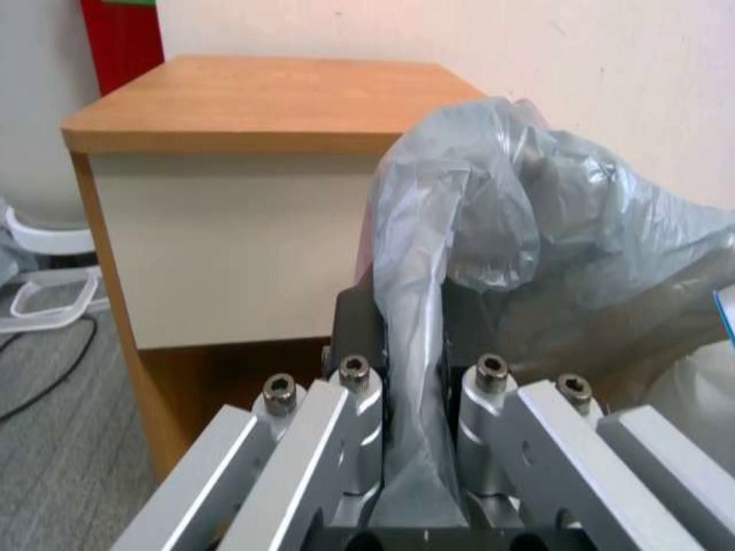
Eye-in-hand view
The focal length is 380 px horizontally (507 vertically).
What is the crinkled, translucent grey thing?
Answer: It is a plastic bag.
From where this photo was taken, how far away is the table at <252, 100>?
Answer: Looks like 13.8 inches.
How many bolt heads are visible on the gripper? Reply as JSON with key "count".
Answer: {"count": 4}
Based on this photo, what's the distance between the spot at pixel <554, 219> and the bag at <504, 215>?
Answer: It's about 0.9 inches.
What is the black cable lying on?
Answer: The grey floor.
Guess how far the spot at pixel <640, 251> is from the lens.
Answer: The spot at pixel <640, 251> sits about 5.5 inches away.
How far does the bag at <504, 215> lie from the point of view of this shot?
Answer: Somewhere near 5.0 inches.
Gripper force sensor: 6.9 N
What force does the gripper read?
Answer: 6.9 N
